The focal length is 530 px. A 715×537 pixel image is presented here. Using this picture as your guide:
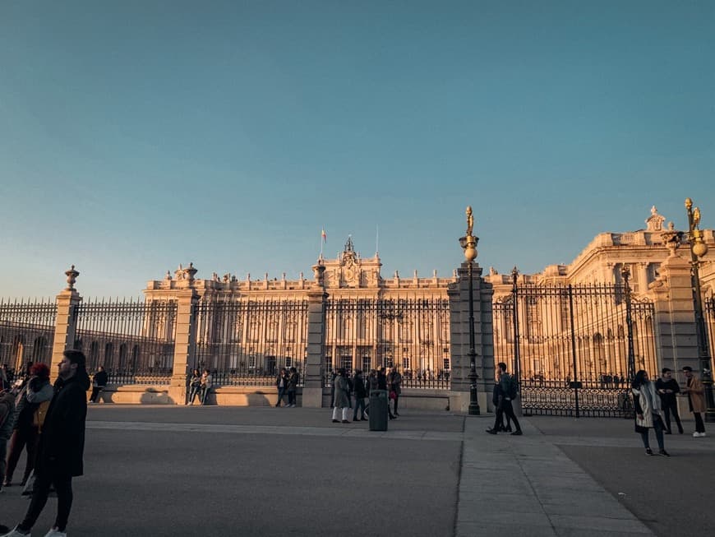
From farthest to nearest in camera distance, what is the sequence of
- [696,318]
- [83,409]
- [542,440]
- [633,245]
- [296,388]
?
[633,245] → [296,388] → [696,318] → [542,440] → [83,409]

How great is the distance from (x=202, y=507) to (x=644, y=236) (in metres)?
62.4

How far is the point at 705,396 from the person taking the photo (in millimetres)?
17562

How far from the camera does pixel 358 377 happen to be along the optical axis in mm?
17156

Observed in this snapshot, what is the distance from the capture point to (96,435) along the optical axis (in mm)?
12414

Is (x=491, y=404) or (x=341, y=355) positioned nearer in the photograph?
(x=491, y=404)

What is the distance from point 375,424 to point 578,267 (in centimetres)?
5799

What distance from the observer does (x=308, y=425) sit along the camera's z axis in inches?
584

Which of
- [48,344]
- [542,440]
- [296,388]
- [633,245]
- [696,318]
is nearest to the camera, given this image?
[542,440]

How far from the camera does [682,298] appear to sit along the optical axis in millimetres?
18844

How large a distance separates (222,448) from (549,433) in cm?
841

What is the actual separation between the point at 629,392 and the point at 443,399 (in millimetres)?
6652

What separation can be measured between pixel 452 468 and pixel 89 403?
57.5 ft

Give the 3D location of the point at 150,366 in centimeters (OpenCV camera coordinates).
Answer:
(-1047, 495, 2698)

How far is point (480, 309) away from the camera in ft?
65.0

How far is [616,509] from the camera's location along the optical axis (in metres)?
6.33

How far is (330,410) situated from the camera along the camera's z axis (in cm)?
2000

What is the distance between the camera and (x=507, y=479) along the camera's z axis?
795 cm

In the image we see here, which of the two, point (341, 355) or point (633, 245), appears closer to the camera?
point (341, 355)

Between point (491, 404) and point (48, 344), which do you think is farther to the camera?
point (48, 344)

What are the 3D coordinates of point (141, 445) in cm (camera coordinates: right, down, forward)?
(-444, 364, 1098)

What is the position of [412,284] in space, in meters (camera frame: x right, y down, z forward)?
(7.62, 2.26, 73.25)

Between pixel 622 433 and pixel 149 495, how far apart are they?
12148 millimetres
